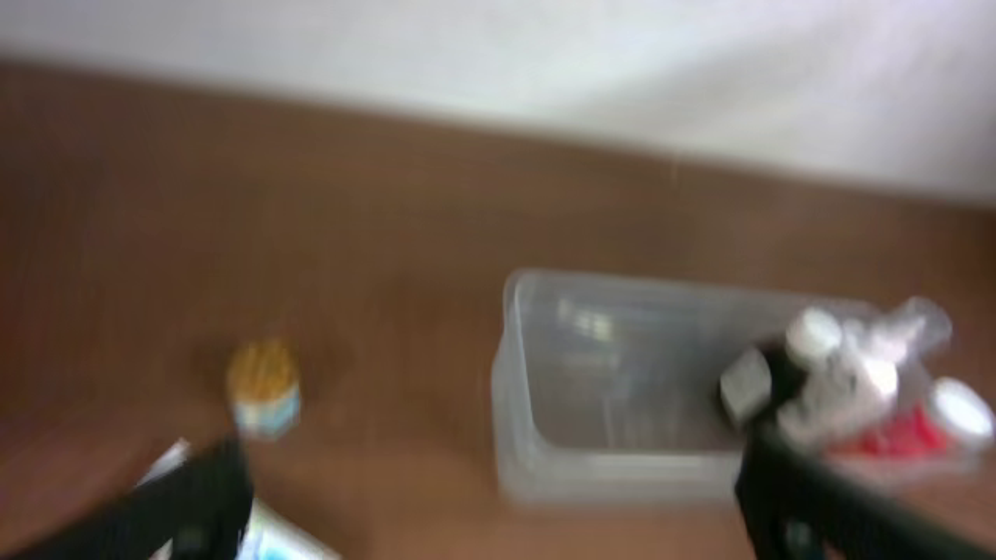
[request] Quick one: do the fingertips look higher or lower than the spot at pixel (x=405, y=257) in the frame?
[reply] lower
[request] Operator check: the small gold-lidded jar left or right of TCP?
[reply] left
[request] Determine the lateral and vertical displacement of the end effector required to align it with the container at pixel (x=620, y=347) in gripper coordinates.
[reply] 3.9 in right and 6.3 in down
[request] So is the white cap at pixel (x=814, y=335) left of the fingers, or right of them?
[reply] right
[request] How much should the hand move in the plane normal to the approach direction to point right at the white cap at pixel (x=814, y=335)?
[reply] 8.6 in right and 4.5 in down
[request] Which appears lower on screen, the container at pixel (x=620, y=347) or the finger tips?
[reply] the finger tips
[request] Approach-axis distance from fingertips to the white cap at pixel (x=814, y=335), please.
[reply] 8.9 in
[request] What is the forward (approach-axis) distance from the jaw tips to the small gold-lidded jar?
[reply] 6.7 in
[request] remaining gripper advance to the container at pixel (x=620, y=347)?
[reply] 10.9 in
